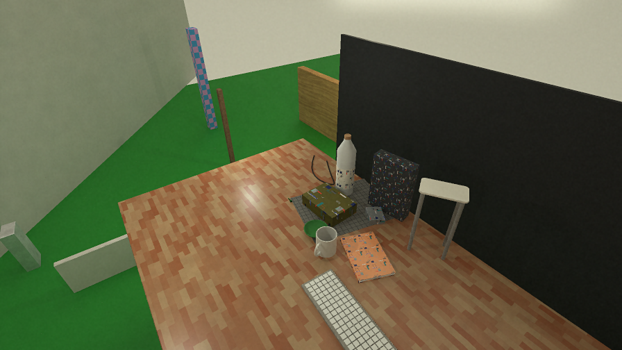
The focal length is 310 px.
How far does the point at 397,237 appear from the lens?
1.284 metres

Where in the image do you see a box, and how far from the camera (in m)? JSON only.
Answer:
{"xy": [329, 204], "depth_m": 1.367}

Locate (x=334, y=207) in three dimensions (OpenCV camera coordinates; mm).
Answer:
(105, 145, 1348)

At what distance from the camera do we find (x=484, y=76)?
1223mm

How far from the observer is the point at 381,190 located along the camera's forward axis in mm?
1359

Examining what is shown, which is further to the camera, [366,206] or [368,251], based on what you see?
[366,206]

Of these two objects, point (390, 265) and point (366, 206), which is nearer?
point (390, 265)

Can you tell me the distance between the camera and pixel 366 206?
144.1 centimetres

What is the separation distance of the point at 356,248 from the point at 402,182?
1.067ft

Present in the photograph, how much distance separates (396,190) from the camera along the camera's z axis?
130.0 centimetres

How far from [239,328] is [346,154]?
802 mm

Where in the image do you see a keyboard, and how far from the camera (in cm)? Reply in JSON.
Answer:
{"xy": [345, 314], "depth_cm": 99.0}

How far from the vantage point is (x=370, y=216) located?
134.6 cm

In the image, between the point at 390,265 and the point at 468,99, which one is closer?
the point at 390,265

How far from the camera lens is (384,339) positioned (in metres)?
0.926

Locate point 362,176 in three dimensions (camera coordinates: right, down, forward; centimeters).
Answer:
(35.4, 0.7, 210.2)

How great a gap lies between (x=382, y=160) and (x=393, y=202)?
197 mm

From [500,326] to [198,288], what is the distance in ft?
3.307

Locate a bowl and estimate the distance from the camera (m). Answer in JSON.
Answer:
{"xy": [313, 226], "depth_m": 1.331}

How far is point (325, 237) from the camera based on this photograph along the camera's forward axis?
1.248m
